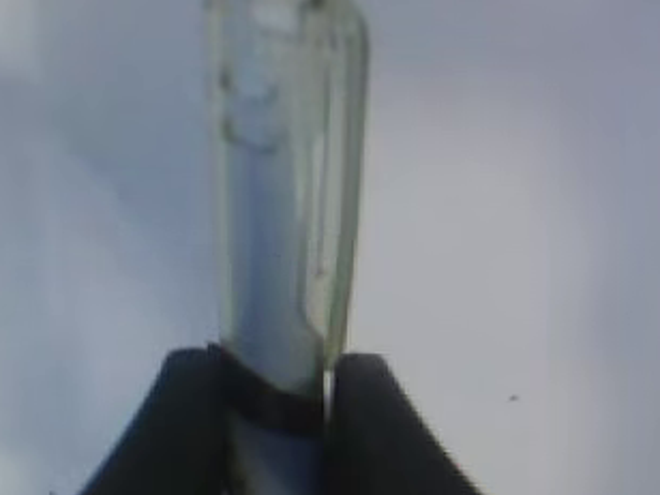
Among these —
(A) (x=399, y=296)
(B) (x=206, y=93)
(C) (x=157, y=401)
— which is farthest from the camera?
(A) (x=399, y=296)

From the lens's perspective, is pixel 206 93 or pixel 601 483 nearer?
pixel 206 93

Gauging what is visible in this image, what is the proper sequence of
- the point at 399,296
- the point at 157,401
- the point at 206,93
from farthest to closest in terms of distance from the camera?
the point at 399,296 > the point at 206,93 > the point at 157,401

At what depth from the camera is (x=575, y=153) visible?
0.518ft

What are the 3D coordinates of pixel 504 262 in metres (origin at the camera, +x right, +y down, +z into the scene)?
(0.026, 0.002, 0.163)

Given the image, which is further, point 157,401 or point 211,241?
point 211,241

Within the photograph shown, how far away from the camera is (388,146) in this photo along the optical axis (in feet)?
0.50

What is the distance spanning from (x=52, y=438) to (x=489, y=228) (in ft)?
0.24

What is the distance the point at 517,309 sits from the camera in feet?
0.55

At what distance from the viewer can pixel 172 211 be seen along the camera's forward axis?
0.15 metres

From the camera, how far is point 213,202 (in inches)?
5.86

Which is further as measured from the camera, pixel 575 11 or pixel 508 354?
pixel 508 354

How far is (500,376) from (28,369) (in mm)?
73

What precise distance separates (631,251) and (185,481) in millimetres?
97

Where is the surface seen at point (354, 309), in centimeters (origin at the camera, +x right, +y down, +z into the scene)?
(0.4, 0.9, 16.1)

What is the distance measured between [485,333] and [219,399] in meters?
0.07

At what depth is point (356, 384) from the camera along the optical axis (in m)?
0.11

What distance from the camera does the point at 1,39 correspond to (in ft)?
0.45

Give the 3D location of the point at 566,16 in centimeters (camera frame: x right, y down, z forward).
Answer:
(3.3, -3.3, 14.9)

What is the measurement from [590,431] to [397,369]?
0.114 ft

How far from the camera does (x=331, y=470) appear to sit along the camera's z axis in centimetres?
10.9

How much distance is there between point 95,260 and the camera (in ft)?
0.49

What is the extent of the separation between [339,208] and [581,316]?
0.04 m
